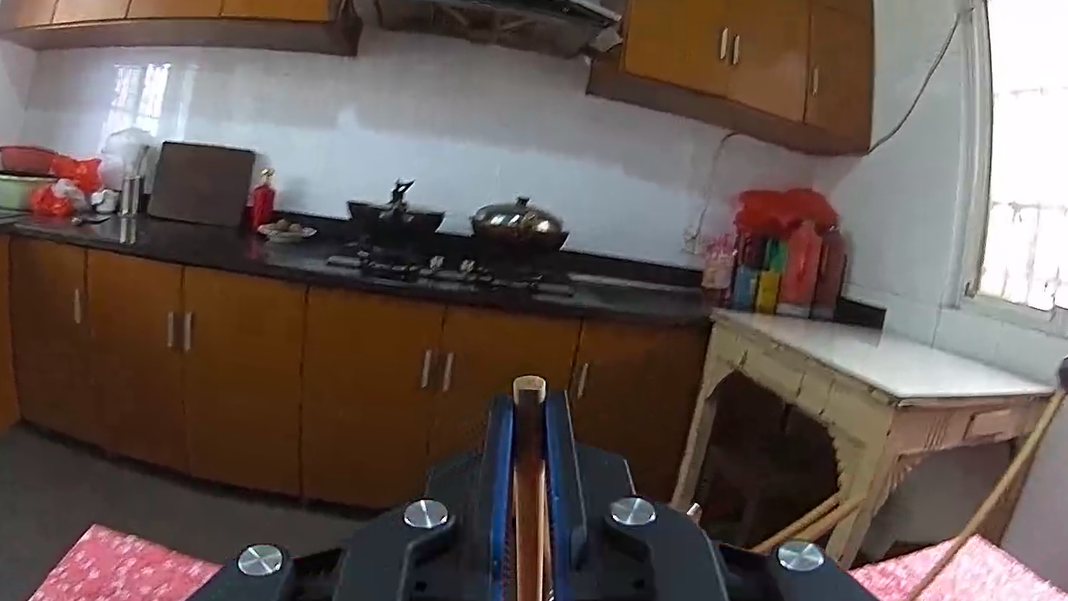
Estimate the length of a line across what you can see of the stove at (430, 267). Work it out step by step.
Actual size ~ 78.2 cm
Edges: (329, 256), (572, 284)
Apparent size = sqrt((572 - 329)**2 + (284 - 256)**2) = 245 px
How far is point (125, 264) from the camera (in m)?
1.23
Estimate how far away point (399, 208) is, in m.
1.51
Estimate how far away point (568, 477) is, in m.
0.09
